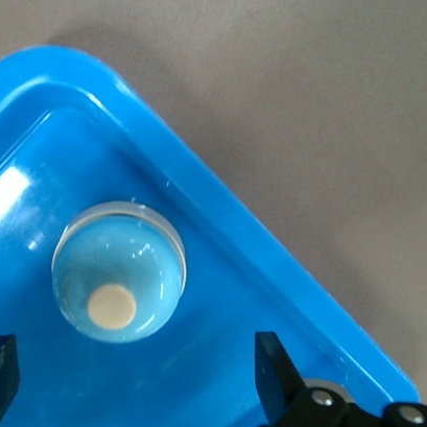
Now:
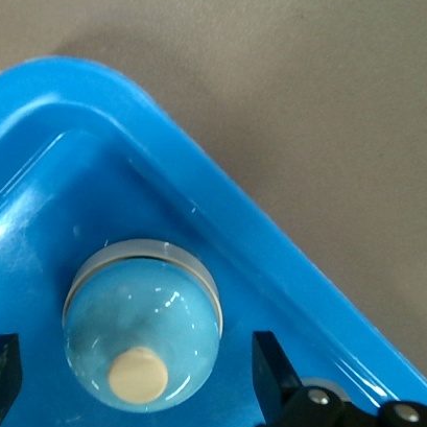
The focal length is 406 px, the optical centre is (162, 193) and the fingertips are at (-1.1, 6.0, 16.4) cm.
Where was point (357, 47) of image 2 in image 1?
[298, 42]
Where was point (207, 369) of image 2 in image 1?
[171, 308]
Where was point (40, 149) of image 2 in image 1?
[33, 125]
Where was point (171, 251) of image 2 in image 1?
[145, 211]
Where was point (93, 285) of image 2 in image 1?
[78, 236]
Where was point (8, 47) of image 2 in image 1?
[8, 38]
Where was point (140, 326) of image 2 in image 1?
[115, 268]
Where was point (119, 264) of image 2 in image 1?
[100, 220]
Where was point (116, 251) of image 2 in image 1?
[98, 209]
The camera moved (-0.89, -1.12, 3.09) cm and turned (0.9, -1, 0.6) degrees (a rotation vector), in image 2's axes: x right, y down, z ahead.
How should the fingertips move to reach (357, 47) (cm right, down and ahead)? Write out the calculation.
Match in image 1: (298, 42)
Lens distortion: small
With the camera's turn undone = (298, 42) rotated by (-0.9, 1, -0.6) degrees = (304, 47)
Disparity in x = 304 - 357 = -53 px
Pixels from centre = 304 - 162 = 142 px
Depth = (focal length × move right - pixels from centre × move ahead) / disparity = (406 × (-0.89) - 142 × 3.09) / (-53) = (-361.34 - 438.78) / (-53) = -800.12 / (-53) = 15.1 cm
Right of the camera ≈ 7.4 cm
Down from the camera ≈ -5.5 cm
Offset = (right, down, depth) - fingertips = (7.4, -5.5, 15.1) - (-1.1, 6.0, 16.4) = (8.5, -11.5, -1.3) cm
If I closed now, would that point be between the fingertips? no
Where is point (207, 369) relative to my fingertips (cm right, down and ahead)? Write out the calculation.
Match in image 1: (171, 308)
Lens distortion: small
With the camera's turn undone = (171, 308) rotated by (-0.9, 1, -0.6) degrees = (179, 315)
Disparity in y = 315 - 369 = -54 px
Pixels from centre = 315 - 193 = 122 px
Depth = (focal length × move down - pixels from centre × move ahead) / disparity = (406 × (-1.12) - 122 × 3.09) / (-54) = (-454.72 - 376.98) / (-54) = -831.7 / (-54) = 15.4 cm
Right of the camera = (x - centre x) × depth / focal length = (207 - 162) × 15.4 / 406 = 1.7 cm
Down from the camera = (y - centre y) × depth / focal length = (369 - 193) × 15.4 / 406 = 6.7 cm
Offset = (right, down, depth) - fingertips = (1.7, 6.7, 15.4) - (-1.1, 6.0, 16.4) = (2.8, 0.7, -1.0) cm
If I closed now, would that point be between the fingertips? maybe
